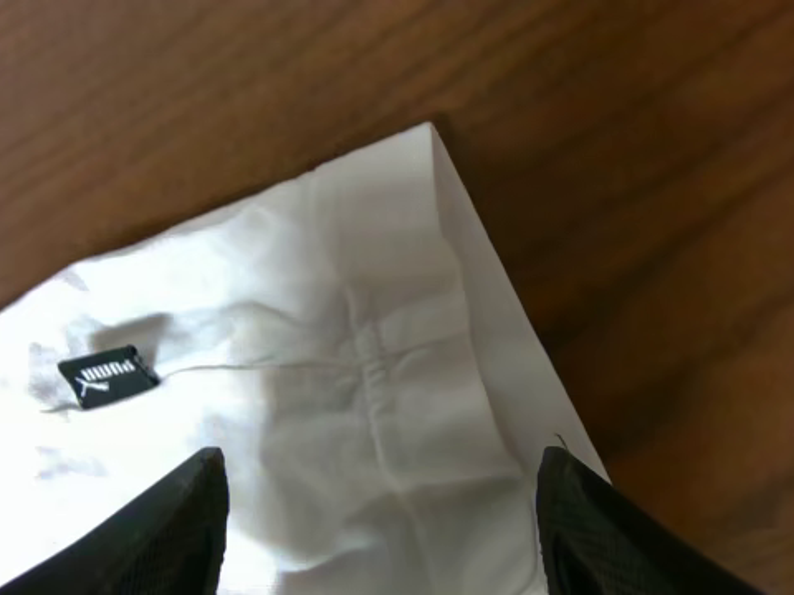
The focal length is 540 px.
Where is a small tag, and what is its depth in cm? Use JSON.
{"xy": [108, 377], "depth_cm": 11.4}
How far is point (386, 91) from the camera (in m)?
0.116
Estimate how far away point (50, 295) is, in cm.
12.1
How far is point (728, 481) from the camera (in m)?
0.095
